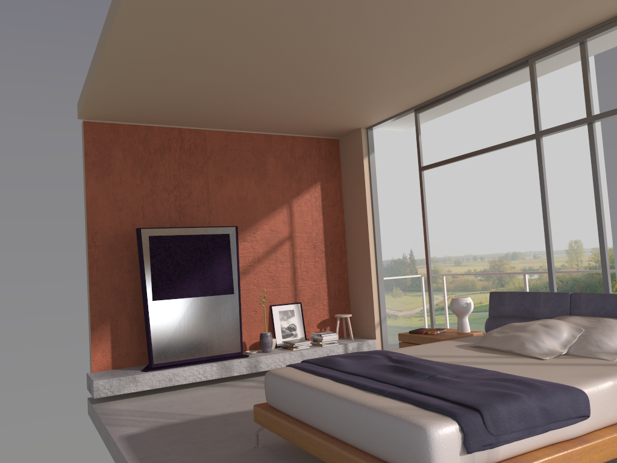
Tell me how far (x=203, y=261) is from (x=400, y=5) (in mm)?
3653

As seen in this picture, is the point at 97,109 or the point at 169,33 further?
the point at 97,109

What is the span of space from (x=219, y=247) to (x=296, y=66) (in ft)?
8.02

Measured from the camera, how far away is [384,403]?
2782 millimetres

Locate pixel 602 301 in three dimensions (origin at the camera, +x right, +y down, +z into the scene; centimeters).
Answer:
(223, 53, 404)

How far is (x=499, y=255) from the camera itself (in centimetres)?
2305

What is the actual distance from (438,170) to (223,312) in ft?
62.5

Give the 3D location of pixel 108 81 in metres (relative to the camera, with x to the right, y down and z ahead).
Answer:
(-1.89, -1.41, 5.05)

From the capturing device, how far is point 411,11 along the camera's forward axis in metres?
4.02

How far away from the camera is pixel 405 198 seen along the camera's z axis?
23940mm

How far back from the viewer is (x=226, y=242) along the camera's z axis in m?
6.47

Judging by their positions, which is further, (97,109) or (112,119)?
(112,119)

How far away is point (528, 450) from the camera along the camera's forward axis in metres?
2.63

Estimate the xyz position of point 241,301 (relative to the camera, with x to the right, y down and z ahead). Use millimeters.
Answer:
(-869, 908, 6914)

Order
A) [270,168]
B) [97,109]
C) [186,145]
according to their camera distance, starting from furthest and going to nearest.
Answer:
[270,168], [186,145], [97,109]

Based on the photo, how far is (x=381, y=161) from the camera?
24.2 meters

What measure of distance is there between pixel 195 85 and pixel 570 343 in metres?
4.03

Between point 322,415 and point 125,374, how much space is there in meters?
3.37

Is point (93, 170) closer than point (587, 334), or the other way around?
point (587, 334)

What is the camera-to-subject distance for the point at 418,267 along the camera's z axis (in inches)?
932

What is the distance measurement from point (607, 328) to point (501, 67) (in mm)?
2819

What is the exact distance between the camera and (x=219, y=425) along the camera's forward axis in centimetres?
456

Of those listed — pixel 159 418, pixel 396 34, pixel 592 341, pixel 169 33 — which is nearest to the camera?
pixel 592 341
